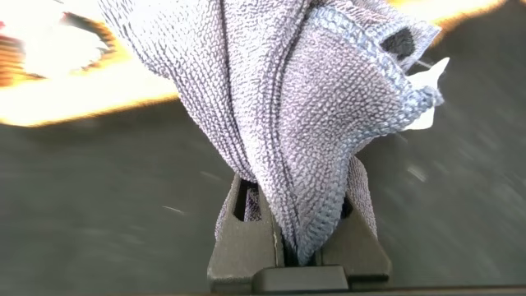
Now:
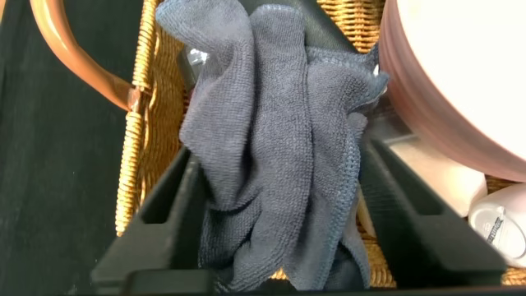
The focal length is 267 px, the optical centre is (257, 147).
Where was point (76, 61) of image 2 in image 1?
out of view
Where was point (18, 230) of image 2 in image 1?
out of view
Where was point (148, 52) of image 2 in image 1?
out of view
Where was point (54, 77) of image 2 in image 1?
out of view
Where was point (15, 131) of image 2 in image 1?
out of view
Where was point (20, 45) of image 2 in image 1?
out of view
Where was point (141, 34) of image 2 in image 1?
out of view
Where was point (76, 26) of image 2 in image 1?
out of view
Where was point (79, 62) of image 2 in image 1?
out of view
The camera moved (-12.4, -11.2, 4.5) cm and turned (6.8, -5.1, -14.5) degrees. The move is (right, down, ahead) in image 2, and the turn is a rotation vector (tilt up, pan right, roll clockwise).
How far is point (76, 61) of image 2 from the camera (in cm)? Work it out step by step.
Match in image 1: out of view, so can't triangulate
Depth by eye: about 12.8 cm
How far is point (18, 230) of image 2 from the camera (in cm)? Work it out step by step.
Match in image 1: out of view, so can't triangulate
Depth by eye: about 22.0 cm
